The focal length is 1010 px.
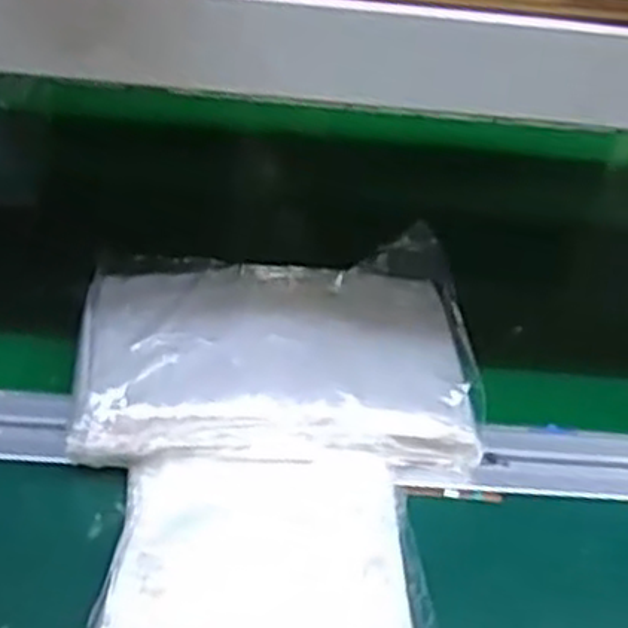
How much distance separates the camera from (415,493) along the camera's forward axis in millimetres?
470

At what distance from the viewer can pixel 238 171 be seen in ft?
2.830

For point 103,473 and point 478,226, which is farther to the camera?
point 478,226

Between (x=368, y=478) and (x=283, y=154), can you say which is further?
(x=283, y=154)

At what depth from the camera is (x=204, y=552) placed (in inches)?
16.51

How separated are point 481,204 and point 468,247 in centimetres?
4.1

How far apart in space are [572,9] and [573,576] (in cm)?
24.1

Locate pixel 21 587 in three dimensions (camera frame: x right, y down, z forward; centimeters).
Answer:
(-12.1, 11.3, 41.8)

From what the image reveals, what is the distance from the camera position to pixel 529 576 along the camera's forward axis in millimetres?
440

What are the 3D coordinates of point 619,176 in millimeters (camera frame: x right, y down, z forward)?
(269, -121, 885)

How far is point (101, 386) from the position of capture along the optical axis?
17.61 inches

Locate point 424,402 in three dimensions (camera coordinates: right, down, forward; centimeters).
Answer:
(5.2, 4.2, 47.3)

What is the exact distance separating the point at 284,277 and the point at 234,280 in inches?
1.04

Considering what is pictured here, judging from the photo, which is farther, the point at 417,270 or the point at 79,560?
the point at 417,270

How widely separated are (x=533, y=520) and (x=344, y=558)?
3.92 inches

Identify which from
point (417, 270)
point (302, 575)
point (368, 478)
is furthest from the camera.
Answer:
point (417, 270)

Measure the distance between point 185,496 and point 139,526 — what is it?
0.077 ft

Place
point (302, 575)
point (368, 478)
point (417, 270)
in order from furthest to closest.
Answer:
point (417, 270)
point (368, 478)
point (302, 575)

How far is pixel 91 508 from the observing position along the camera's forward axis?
1.460 feet

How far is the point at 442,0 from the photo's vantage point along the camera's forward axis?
0.357 metres

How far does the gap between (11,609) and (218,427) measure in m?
0.114

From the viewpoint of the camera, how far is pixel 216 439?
0.454 meters

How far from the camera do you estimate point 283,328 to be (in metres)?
0.493
